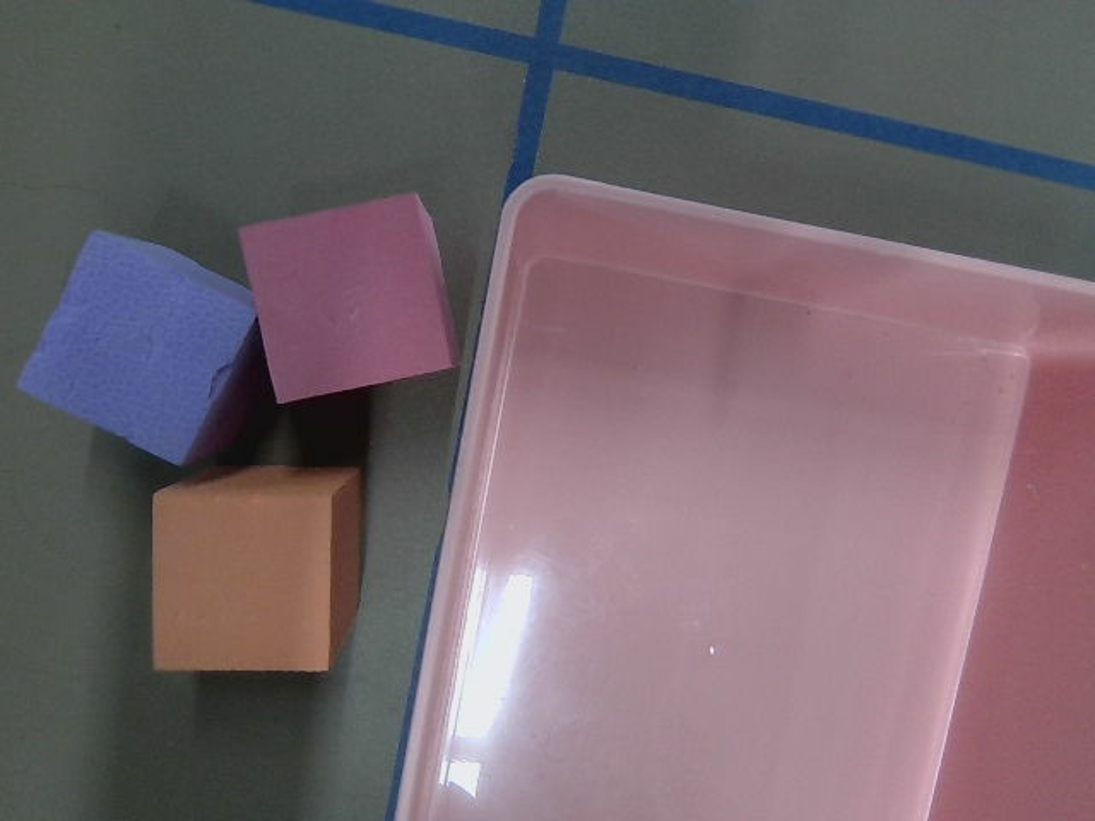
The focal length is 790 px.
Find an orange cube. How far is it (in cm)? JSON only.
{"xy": [257, 546], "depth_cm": 26.2}
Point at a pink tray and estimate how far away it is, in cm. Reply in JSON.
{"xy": [750, 435], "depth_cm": 32.8}
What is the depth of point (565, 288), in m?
0.318
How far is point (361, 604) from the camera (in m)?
0.324
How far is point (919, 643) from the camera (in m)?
0.340
